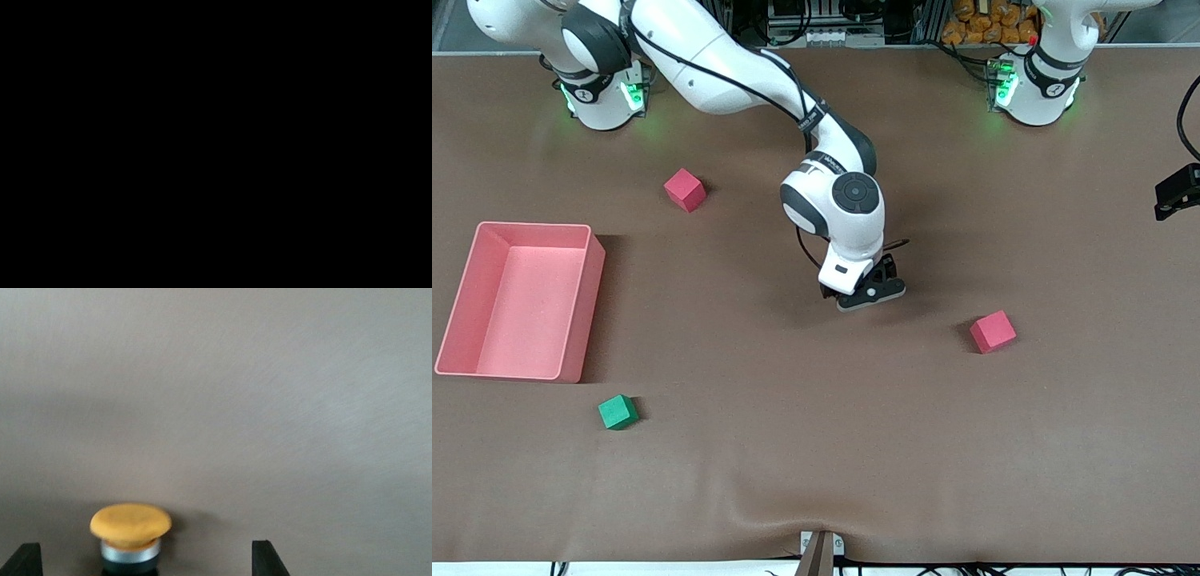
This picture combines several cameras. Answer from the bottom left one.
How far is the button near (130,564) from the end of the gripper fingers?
13 millimetres
